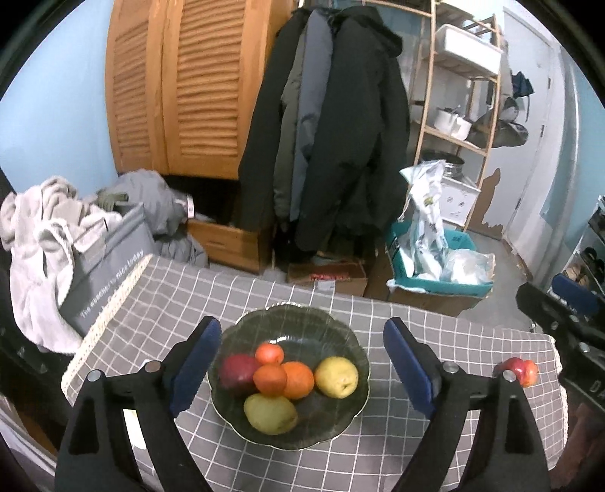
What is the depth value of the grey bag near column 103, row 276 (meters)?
approximately 0.366 metres
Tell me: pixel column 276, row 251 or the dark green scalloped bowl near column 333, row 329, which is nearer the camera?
the dark green scalloped bowl near column 333, row 329
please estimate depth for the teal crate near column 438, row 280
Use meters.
approximately 0.599 metres
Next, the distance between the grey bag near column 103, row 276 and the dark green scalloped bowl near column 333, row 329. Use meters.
approximately 0.492 metres
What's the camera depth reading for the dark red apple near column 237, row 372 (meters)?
approximately 0.282 metres
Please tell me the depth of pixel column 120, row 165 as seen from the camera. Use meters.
approximately 0.773 metres
